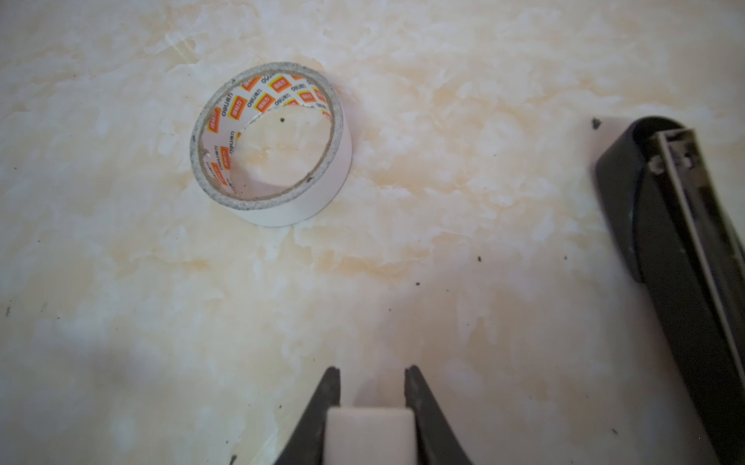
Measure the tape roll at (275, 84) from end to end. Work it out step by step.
Real size ≈ 8.8 cm
Opposite edges: (231, 211), (319, 74)
Size in the image = √((319 - 231)² + (211 - 74)²) = 163 px
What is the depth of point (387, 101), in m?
0.168
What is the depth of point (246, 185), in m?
0.165
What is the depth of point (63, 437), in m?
0.138
